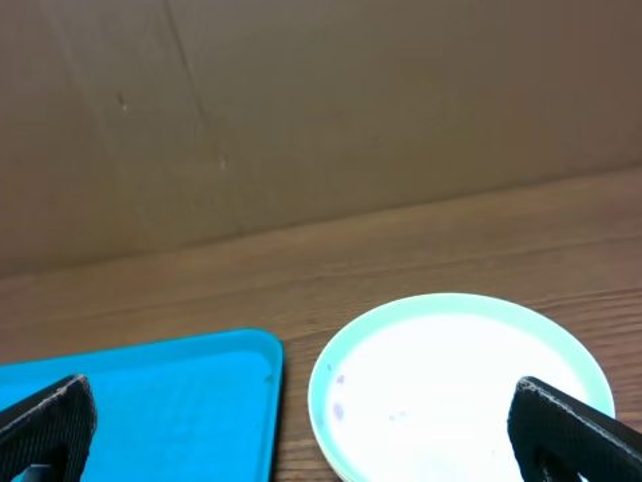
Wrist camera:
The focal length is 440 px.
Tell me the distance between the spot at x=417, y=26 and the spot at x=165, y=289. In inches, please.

approx. 17.4 in

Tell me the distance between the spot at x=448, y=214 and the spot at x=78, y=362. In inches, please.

approx. 18.1 in

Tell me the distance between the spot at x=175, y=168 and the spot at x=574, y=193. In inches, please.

approx. 20.5 in

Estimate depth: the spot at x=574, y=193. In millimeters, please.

approx. 540 mm

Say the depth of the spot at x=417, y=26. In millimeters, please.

approx. 497 mm

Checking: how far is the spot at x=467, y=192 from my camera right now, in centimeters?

approx. 59.9 cm

